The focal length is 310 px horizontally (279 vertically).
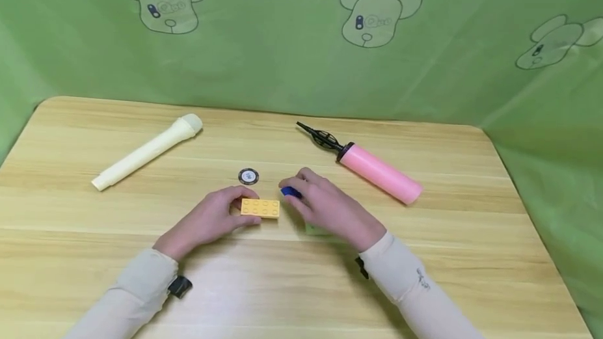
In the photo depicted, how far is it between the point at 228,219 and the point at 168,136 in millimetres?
236

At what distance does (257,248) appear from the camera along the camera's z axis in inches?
21.04

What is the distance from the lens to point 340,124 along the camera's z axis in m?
0.70

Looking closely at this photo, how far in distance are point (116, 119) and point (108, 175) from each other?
0.16 metres

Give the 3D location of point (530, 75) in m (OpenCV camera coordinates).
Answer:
(0.432, -0.200, 0.641)

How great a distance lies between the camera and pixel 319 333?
477 mm

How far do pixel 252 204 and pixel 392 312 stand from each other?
28.6cm

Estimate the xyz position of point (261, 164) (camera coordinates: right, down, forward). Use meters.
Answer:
(-0.080, -0.011, 0.625)

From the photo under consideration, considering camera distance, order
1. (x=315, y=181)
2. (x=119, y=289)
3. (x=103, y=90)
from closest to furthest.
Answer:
(x=119, y=289), (x=315, y=181), (x=103, y=90)

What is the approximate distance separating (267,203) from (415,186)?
275mm

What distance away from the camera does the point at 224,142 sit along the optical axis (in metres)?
0.63

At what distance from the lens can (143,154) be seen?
1.818 feet

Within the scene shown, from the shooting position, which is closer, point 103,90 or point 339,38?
point 339,38

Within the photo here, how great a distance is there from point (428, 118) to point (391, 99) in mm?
136

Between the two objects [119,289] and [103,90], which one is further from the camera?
[103,90]

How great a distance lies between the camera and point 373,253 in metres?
0.43

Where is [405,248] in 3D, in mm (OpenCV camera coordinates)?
(135, 115, 438)

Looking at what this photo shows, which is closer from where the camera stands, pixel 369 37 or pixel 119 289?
pixel 119 289

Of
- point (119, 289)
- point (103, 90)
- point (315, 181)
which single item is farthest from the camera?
point (103, 90)

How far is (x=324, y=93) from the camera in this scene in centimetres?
64.9

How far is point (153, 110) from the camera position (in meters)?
0.63

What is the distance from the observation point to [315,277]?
1.730 ft

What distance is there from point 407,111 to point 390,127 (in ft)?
0.16
